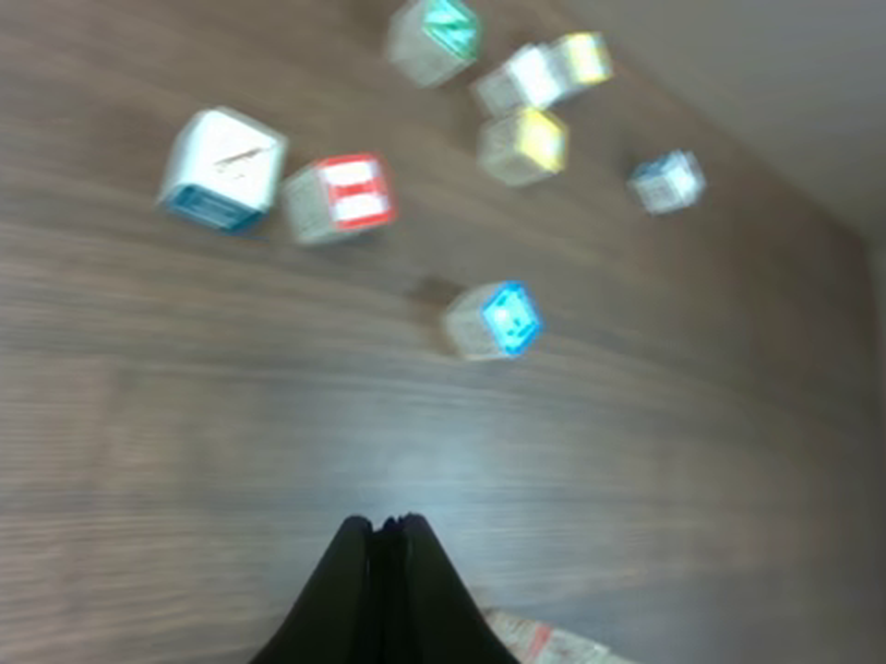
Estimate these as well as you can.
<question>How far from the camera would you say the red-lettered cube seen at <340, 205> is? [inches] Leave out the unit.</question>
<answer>9.7</answer>
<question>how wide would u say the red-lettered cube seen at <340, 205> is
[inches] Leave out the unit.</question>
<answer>1.3</answer>
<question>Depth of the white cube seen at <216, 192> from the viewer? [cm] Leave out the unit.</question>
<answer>21.3</answer>
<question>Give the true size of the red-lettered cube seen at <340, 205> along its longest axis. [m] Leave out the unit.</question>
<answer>0.046</answer>
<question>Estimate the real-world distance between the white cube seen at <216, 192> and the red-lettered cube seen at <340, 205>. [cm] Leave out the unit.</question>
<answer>5.3</answer>
